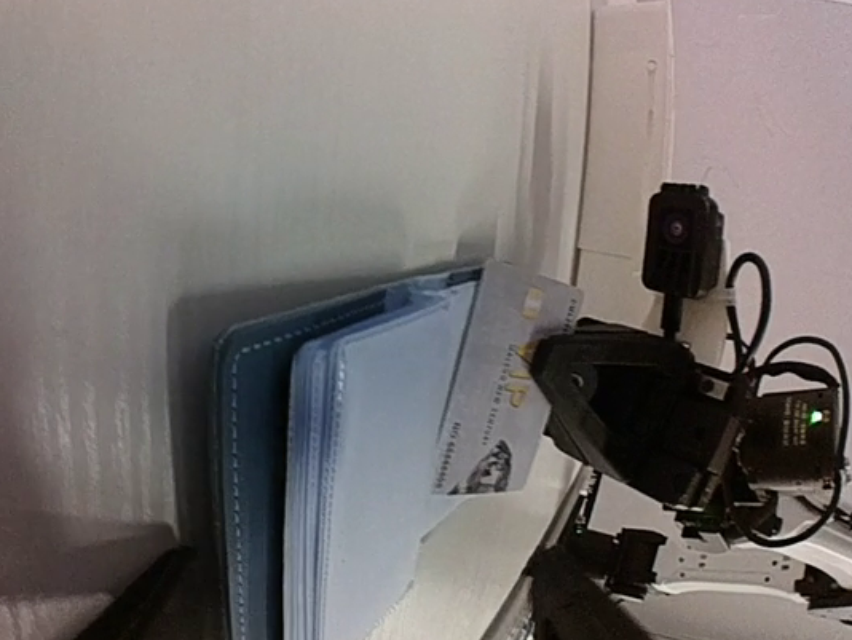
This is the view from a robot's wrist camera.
To crop away whatever lies beyond the pale pocket pages, on the side opposite the credit card at (506,382), which edge of the image would you trim, left or right?
A) left
B) right
A
Ranking the objects by how close they appear to the image's bottom edge, closest first, does the pale pocket pages rank above the credit card at (506,382)?
A) yes
B) no
A
If this photo were printed on thin paper and held up to a light, would the pale pocket pages look to the left or right of the credit card at (506,382) when seen from the front?
A) left
B) right
A
Should the photographer's focus distance for the pale pocket pages be set farther or nearer compared with that for the credit card at (506,382)?
A) nearer
B) farther
A
Were the two exactly the same model, which would appear bigger in this gripper's view, the pale pocket pages or the credit card at (506,382)?
A) the pale pocket pages
B) the credit card
A
